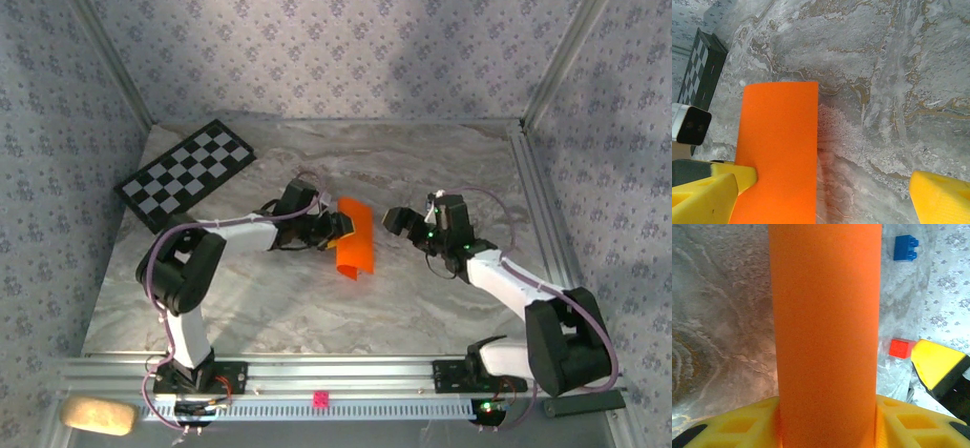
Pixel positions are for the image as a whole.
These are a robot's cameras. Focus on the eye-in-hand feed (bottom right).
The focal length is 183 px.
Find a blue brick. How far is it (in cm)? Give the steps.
Pixel: (905, 247)
Edge pixels: (905, 260), (907, 235)
Apparent span = sqrt((907 - 905)**2 + (260 - 235)**2) = 25 px
Physical span ~ 3.3 cm
Depth = focal length * physical span / apparent span = 183 * 3.3 / 25 = 24.2 cm
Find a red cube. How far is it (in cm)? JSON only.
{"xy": [900, 348], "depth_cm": 32.1}
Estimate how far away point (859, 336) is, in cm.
5.8
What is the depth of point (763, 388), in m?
0.129
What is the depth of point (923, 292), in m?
0.451
